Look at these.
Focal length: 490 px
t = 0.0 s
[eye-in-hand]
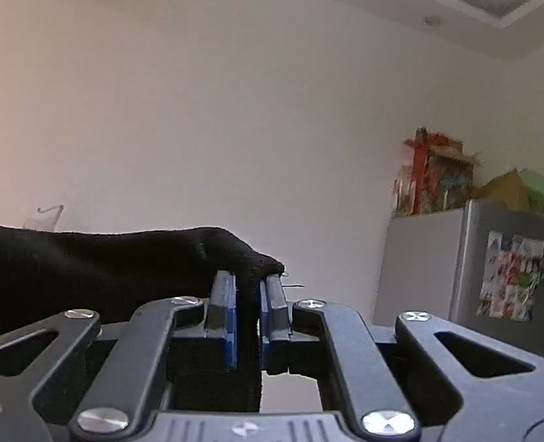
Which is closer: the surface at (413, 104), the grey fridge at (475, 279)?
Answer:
The grey fridge at (475, 279).
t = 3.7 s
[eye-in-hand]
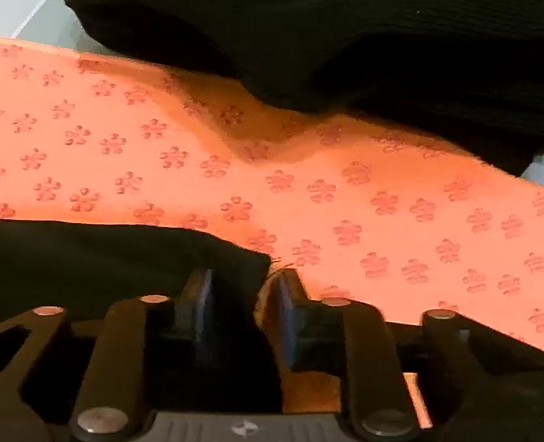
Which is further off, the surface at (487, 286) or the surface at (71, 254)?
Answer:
The surface at (487, 286).
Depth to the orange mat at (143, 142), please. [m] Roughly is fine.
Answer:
Around 0.2 meters.
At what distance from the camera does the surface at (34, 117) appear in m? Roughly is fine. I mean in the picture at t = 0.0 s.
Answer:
Around 1.6 meters.
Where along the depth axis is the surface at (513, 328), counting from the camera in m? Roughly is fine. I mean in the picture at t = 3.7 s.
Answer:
Around 0.2 meters.
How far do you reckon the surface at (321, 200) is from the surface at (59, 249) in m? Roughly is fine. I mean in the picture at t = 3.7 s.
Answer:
Around 0.1 meters.
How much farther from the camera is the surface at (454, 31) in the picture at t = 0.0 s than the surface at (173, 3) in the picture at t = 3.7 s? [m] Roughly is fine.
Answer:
1.8 meters.
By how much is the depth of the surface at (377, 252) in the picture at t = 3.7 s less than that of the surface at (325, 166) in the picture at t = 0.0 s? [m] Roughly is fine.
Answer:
1.7 meters.
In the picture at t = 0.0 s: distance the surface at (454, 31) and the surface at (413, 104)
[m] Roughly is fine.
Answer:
Around 0.4 meters.
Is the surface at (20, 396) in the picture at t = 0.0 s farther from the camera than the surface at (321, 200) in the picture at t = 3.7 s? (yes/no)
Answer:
No.
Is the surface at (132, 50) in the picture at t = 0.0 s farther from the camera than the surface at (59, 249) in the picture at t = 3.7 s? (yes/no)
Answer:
Yes.
